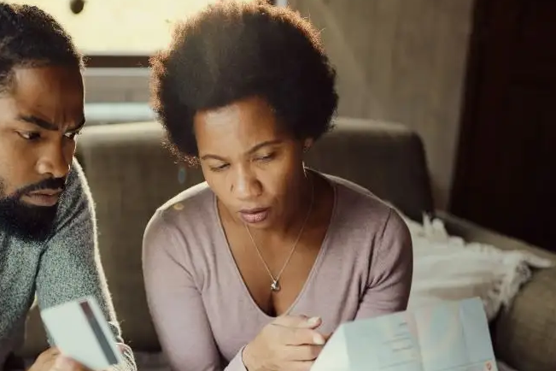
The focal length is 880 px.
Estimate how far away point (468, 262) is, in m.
1.988
